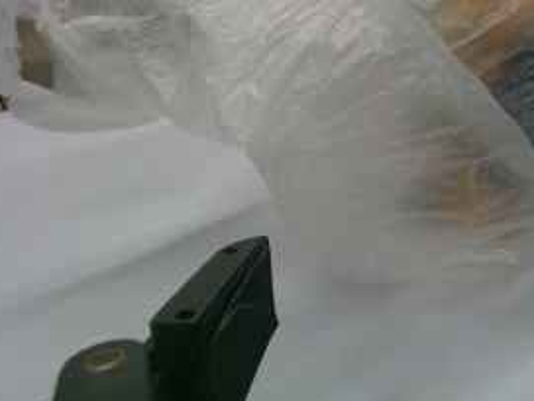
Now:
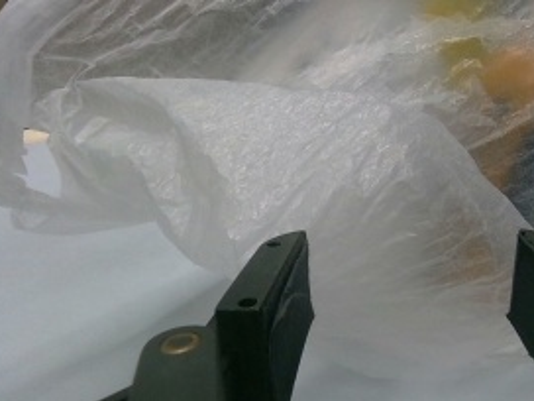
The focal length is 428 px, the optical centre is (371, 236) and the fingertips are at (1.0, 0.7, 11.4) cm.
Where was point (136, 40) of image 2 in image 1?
out of view
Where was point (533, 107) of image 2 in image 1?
[507, 7]
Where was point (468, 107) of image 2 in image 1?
[443, 6]
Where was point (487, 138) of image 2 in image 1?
[465, 39]
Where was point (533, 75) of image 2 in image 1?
out of view
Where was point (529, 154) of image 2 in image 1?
[506, 56]
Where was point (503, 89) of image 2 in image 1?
out of view
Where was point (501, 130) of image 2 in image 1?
[478, 31]
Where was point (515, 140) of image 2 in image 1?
[491, 41]
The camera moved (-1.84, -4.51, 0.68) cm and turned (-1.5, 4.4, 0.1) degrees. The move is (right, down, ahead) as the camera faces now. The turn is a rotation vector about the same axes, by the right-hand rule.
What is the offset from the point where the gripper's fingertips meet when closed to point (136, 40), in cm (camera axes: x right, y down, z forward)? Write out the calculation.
In image 1: out of view, so can't triangulate
Estimated depth ≈ 15.3 cm
Right of the camera = (x - centre x) · depth / focal length = (136 - 371) · 15.3 / 428 = -8.4 cm
Down from the camera = (y - centre y) · depth / focal length = (40 - 236) · 15.3 / 428 = -7.0 cm
Offset = (right, down, depth) - fingertips = (-8.4, -7.0, 15.3) - (1.0, 0.7, 11.4) = (-9.4, -7.7, 3.9) cm
Between the fingers? no
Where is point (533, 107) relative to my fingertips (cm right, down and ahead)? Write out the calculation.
In image 1: (507, 7)
Lens distortion: small
Without the rotation = (507, 7) rotated by (1.5, -4.4, -0.1) degrees = (473, -3)
Shift in y = -3 - 107 = -110 px
Pixels from centre = -3 - 236 = -239 px
Depth = (focal length · move down - pixels from centre · move ahead) / shift = (428 · (-4.51) - (-239) · 0.68) / (-110) = (-1930.28 - (-162.52)) / (-110) = -1767.76 / (-110) = 16.1 cm
Right of the camera = (x - centre x) · depth / focal length = (533 - 371) · 16.1 / 428 = 6.1 cm
Down from the camera = (y - centre y) · depth / focal length = (107 - 236) · 16.1 / 428 = -4.9 cm
Offset = (right, down, depth) - fingertips = (6.1, -4.9, 16.1) - (1.0, 0.7, 11.4) = (5.1, -5.6, 4.7) cm
Between the fingers? no
